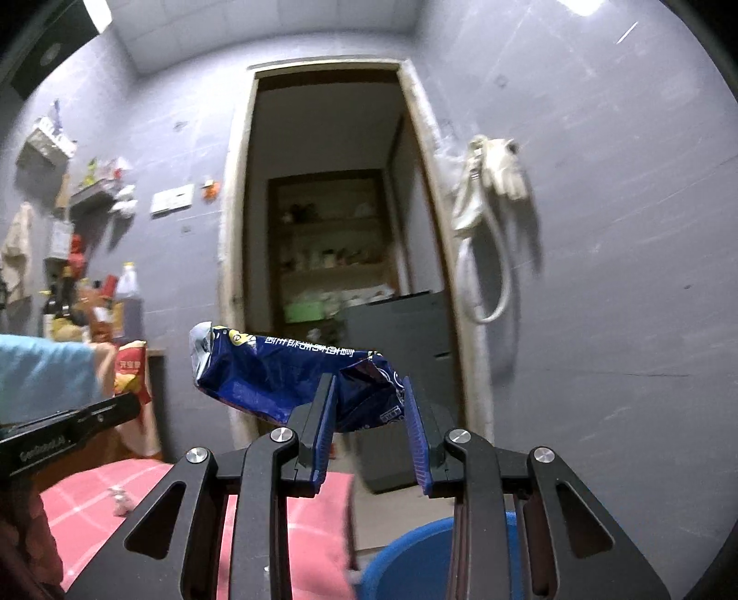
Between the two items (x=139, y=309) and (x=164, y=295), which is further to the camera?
(x=164, y=295)

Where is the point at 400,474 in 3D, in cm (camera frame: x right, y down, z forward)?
(15.1, 73.8, 110.2)

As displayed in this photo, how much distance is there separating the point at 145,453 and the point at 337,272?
1787mm

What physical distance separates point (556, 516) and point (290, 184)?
96.91 inches

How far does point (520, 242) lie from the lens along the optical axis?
0.700 metres

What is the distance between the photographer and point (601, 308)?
43.7 centimetres

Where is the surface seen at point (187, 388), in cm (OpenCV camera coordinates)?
(-53.1, 24.0, 69.7)

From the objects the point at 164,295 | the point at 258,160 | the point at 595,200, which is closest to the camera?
the point at 595,200

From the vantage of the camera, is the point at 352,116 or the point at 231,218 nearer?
the point at 231,218

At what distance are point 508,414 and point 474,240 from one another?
0.567m

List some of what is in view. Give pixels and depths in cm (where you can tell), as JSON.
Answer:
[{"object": "hose", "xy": [505, 273], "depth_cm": 72.3}, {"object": "blue snack bag", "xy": [277, 374], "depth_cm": 13.6}, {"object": "open doorway", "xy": [332, 259], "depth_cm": 212.9}, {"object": "blue bin", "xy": [411, 559]}, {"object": "dark cabinet", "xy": [397, 342], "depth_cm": 116.2}]

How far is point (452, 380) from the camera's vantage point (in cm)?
117.5

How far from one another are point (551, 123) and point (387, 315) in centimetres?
92.3

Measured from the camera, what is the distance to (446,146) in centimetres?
84.7

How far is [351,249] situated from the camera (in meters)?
2.156

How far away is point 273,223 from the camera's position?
2.055m

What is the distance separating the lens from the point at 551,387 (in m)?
0.609

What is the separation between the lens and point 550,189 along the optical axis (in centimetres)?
53.3
